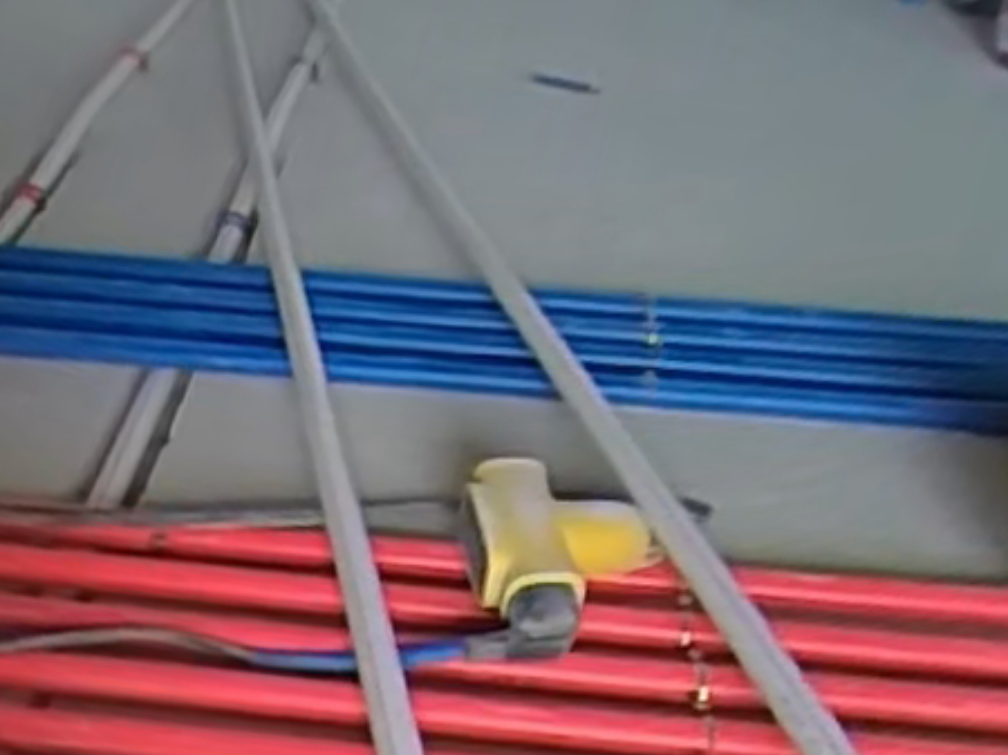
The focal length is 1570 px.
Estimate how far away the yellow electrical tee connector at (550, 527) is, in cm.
79.5
